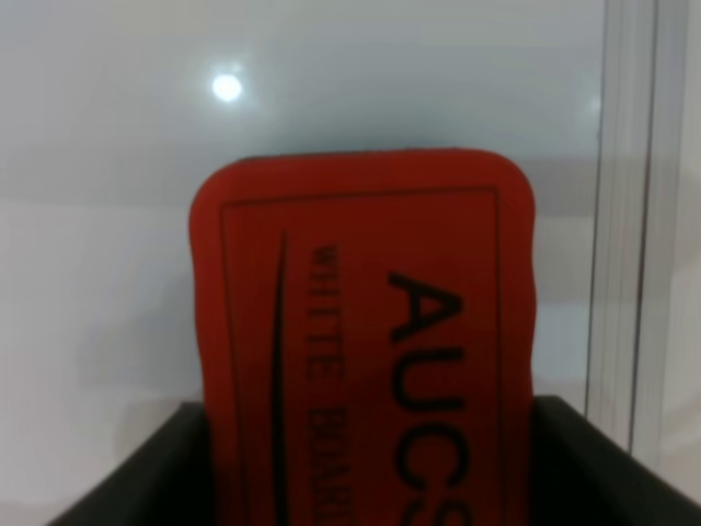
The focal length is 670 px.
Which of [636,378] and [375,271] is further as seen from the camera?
[636,378]

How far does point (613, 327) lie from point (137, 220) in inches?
4.76

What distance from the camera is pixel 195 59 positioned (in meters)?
0.14

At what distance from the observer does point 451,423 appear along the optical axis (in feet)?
0.35

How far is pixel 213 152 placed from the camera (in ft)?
0.50

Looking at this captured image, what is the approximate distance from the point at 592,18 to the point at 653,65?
0.063 ft

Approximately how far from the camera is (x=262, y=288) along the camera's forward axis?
10.4cm

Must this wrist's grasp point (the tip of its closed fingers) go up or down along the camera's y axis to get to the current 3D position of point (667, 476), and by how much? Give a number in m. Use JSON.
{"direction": "down", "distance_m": 0.028}

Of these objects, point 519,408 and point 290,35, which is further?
point 290,35

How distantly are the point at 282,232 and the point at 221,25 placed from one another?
64 mm

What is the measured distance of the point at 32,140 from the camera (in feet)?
0.48

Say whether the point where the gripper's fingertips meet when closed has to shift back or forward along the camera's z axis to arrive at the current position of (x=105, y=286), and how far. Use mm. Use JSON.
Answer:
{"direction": "forward", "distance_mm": 33}

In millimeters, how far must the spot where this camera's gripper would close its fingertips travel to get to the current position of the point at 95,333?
72

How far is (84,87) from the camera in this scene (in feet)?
0.48

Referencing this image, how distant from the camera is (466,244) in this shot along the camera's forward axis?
0.10 meters

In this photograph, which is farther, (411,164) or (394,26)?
(394,26)

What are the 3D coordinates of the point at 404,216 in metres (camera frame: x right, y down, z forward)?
(0.008, -0.007, 0.104)

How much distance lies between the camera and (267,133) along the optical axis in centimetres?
15.0

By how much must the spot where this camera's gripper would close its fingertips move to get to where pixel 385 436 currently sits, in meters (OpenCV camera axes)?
(0.003, -0.002, -0.012)

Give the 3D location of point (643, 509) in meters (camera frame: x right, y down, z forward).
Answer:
(0.035, 0.030, 0.082)

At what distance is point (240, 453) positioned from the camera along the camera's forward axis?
108 millimetres

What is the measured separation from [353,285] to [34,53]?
93 millimetres

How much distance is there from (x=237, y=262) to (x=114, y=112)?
0.07 meters

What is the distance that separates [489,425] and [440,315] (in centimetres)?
2.0

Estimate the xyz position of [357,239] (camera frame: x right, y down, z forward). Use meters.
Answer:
(0.001, -0.004, 0.104)
